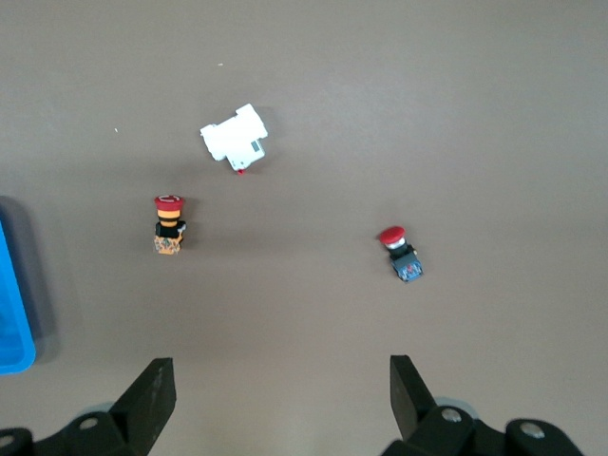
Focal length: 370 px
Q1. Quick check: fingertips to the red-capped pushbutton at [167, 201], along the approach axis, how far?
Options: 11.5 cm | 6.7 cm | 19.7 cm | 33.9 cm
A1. 33.9 cm

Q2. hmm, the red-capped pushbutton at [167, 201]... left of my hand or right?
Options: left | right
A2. left

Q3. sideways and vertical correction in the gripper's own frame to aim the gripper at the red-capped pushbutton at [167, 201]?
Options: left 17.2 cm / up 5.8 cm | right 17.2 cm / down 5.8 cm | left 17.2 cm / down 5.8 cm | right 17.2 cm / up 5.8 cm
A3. left 17.2 cm / up 5.8 cm

